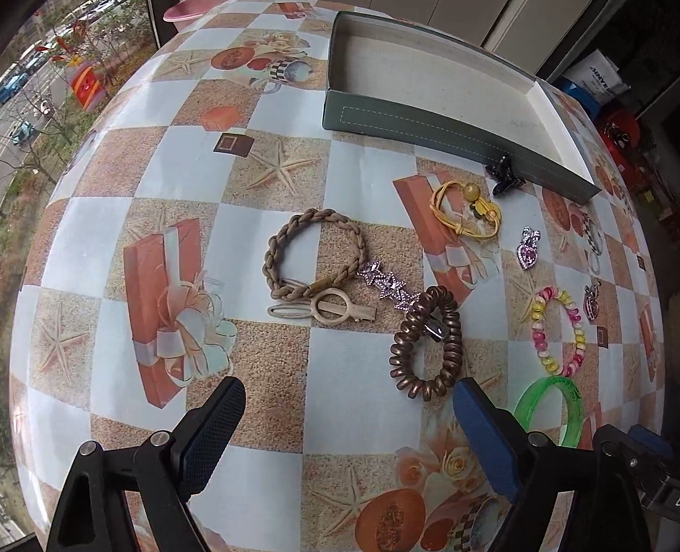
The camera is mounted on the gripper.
Input: So how far is the spot at pixel (304, 261) from the spot at pixel (300, 522), in cm?
Output: 14.5 centimetres
Input: What's the distance from my viewpoint to the spot at pixel (304, 261), in cm?
Output: 15.6 centimetres
Input: Say which is more distant from the camera: the spot at pixel (518, 175) or the spot at pixel (279, 217).
Output: the spot at pixel (518, 175)
Input: How long would a straight line from the spot at pixel (518, 175) to the spot at pixel (282, 439) be, in cm?
Output: 27.6 centimetres
Input: The spot at pixel (432, 391) — depth, in cm?
Output: 14.3 centimetres
Input: distance from camera to the spot at pixel (300, 522), in cm?
Output: 10.8 centimetres
